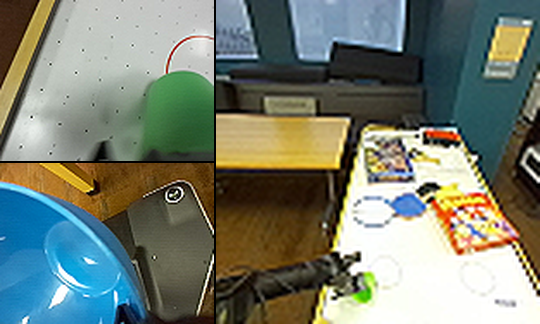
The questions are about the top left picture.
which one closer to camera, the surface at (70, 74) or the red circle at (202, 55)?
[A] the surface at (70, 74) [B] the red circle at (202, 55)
[A] the surface at (70, 74)
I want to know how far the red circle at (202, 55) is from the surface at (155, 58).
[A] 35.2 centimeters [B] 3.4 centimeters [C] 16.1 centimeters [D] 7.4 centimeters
[D] 7.4 centimeters
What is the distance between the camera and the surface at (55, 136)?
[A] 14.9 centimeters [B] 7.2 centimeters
[A] 14.9 centimeters
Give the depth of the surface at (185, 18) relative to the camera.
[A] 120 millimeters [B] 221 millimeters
[B] 221 millimeters
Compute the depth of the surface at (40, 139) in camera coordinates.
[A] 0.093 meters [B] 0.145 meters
[B] 0.145 meters
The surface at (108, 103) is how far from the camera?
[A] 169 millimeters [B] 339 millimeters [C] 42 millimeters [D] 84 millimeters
[A] 169 millimeters
